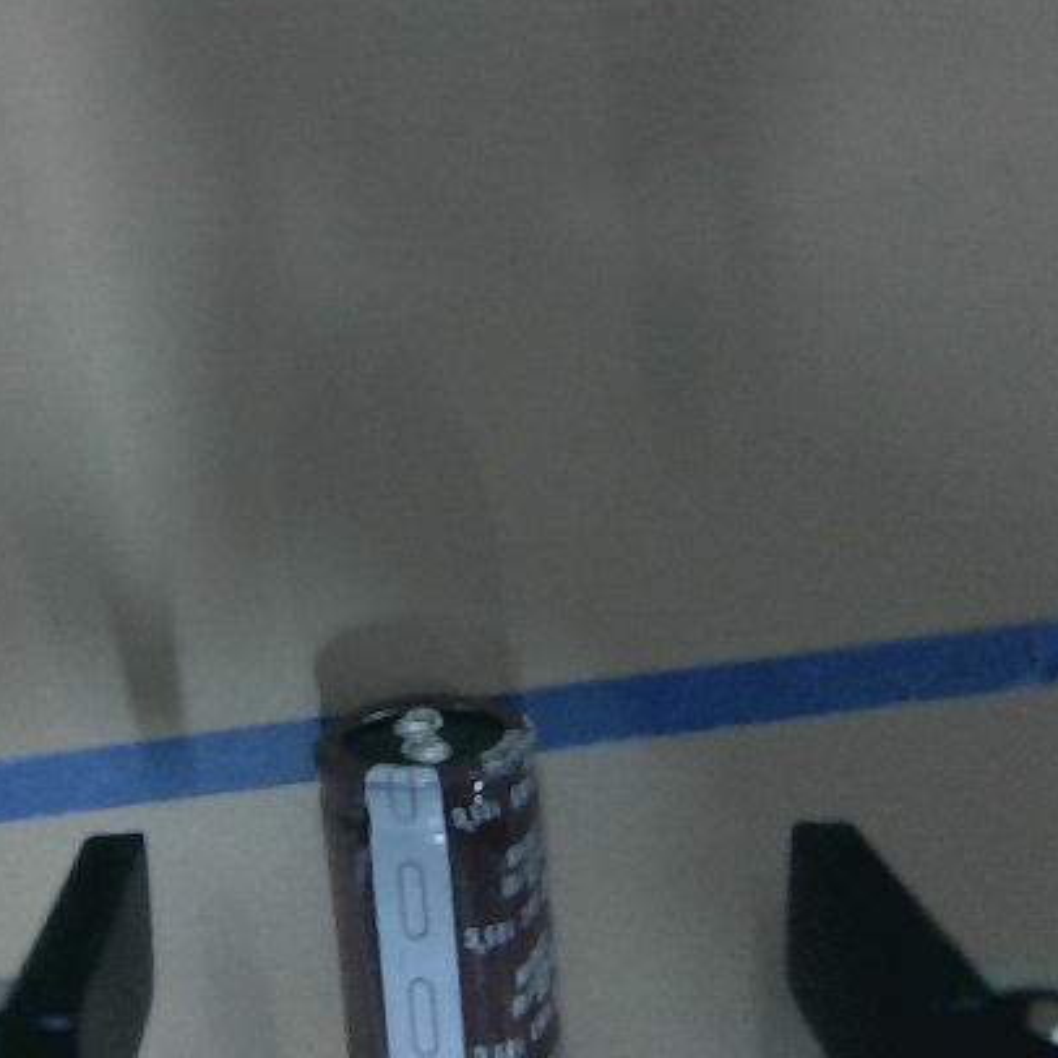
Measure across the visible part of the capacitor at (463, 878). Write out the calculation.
Real size ≈ 3.1 cm
Opposite edges: (336, 891), (543, 871)
Size in pixels = √((543 − 336)² + (891 − 871)²) = 208 px
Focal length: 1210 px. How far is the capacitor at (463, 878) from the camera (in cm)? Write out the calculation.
Depth = focal length × real size ÷ size in pixels = 1210 × 3.1 ÷ 208 = 18.0 cm
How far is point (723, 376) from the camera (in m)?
0.175
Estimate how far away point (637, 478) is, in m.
0.178
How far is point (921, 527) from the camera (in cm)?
17.7
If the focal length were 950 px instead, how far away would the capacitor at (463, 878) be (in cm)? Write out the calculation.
Depth = focal length × real size ÷ size in pixels = 950 × 3.1 ÷ 208 = 14.2 cm
